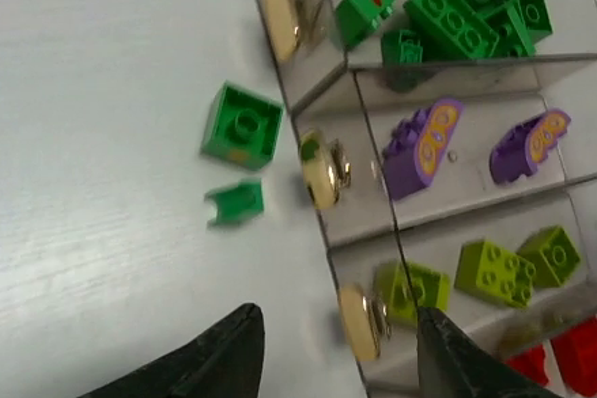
To be level with the green brick at (366, 4), the gripper must still advance 8.5 in.
Measured left/right from the fingertips, the small dark green lego at (242, 127) sits 2.1 in to the left.
The approach depth from the fingertips to the small dark green lego at (242, 127) is about 5.5 in.
